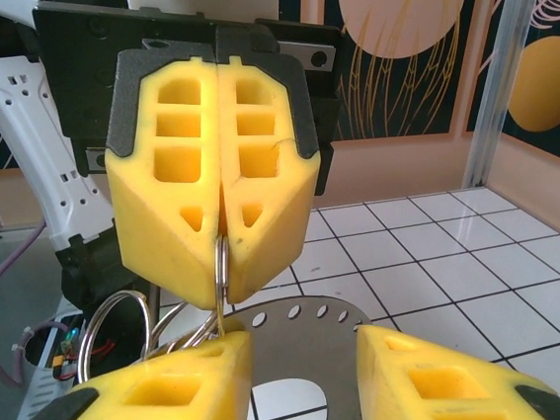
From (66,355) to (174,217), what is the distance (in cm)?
46.3

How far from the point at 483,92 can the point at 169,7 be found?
866mm

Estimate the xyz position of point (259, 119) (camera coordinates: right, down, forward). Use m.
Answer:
(-0.005, -0.024, 0.102)

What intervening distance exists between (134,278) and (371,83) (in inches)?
22.51

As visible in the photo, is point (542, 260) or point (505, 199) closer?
point (542, 260)

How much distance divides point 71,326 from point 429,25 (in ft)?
2.574

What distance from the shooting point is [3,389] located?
1.429 feet

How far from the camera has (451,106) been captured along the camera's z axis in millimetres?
828

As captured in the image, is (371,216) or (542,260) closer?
(542,260)

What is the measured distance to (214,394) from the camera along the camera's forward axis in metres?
0.064

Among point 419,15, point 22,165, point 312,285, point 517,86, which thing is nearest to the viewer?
point 22,165

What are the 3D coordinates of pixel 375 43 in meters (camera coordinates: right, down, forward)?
(0.183, -0.316, 0.729)

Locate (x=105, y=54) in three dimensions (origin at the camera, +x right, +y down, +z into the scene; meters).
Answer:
(-0.054, -0.048, 0.121)

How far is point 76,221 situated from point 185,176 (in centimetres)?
36.5

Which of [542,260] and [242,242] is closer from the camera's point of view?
[242,242]

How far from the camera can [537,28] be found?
28.28 inches

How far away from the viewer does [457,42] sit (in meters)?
0.762

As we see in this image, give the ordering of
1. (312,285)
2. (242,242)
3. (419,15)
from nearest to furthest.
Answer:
(242,242), (312,285), (419,15)

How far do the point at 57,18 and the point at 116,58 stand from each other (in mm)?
18

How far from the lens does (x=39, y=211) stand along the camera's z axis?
0.721 meters

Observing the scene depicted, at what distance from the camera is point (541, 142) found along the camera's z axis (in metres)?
0.747

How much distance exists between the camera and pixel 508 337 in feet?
1.584

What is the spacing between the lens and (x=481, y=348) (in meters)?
0.470
